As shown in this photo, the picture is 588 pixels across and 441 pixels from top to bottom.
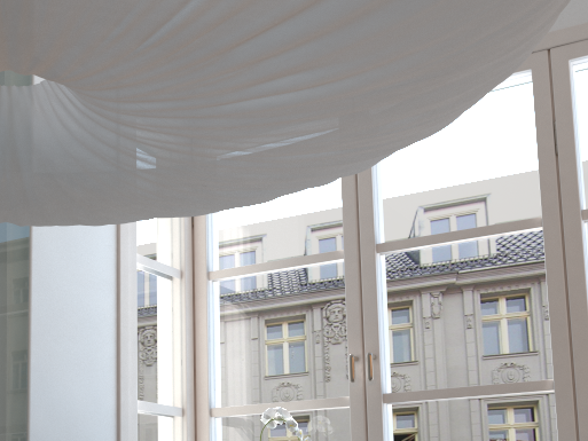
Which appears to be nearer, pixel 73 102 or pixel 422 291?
pixel 73 102

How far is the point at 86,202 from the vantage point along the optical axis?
1.58m

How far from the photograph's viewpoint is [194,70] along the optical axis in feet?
3.83

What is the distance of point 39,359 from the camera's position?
119 inches

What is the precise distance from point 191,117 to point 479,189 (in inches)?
2443

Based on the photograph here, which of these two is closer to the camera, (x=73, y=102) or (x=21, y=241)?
(x=73, y=102)

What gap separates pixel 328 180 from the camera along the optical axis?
1.73m

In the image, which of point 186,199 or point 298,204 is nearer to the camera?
point 186,199

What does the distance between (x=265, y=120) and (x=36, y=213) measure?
1.69 feet

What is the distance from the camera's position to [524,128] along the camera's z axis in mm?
29430

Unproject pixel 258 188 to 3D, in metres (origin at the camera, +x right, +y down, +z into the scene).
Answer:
(-0.06, -0.05, 1.62)

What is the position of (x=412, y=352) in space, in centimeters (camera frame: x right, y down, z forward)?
(723, 807, 6251)

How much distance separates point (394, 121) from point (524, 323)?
60.1m

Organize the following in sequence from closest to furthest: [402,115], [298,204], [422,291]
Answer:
1. [402,115]
2. [298,204]
3. [422,291]

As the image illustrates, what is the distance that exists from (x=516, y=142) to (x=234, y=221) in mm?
8831

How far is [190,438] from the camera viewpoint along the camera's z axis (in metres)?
3.71

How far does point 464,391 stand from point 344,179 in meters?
0.89

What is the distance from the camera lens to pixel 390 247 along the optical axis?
360 centimetres

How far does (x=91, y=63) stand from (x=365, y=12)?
0.30 meters

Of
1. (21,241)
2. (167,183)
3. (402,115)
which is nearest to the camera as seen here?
(402,115)

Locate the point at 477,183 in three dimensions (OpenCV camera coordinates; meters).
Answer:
(10.82, -2.06, 62.44)

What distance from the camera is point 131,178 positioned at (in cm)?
150

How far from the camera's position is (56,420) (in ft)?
9.98
